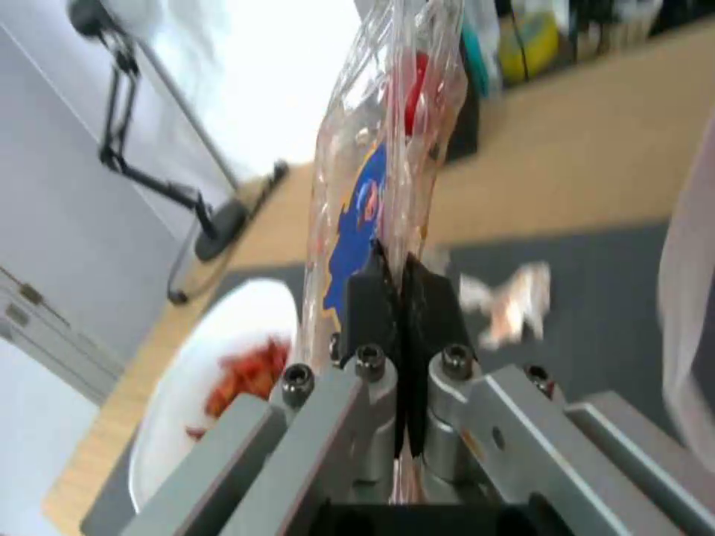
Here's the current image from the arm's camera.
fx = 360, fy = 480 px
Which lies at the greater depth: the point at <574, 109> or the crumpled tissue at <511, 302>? The point at <574, 109>.
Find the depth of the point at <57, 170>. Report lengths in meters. ~0.999 meters.
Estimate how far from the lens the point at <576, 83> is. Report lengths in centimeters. ~52.4 centimeters.
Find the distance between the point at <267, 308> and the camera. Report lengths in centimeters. ~47.1 centimeters.
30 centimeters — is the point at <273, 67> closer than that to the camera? No.
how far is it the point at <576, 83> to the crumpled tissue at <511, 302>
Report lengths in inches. ~12.8 inches.
